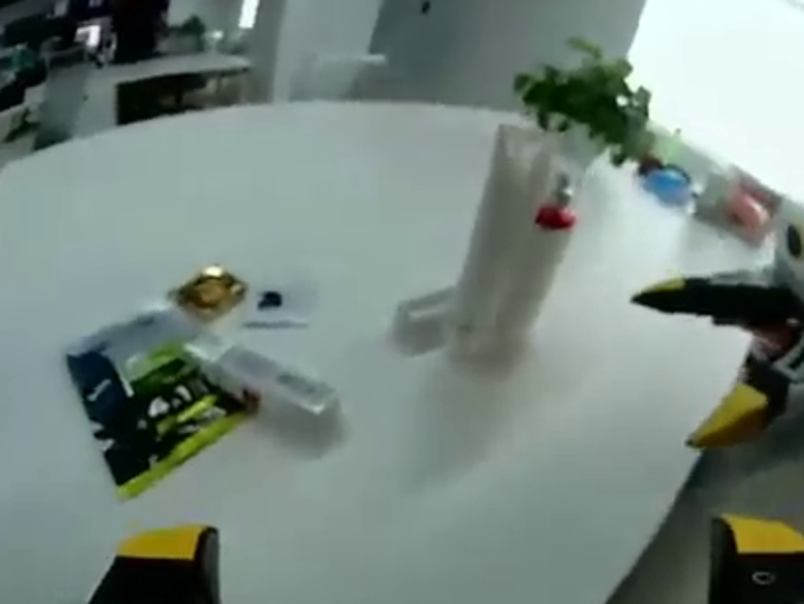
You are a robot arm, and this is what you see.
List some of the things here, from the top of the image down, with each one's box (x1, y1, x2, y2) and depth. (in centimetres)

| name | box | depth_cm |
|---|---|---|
| green potted plant | [513, 37, 655, 165] | 84.3 |
| blue plastic object | [643, 165, 690, 205] | 108.8 |
| gold wrapped snack | [171, 266, 248, 321] | 32.7 |

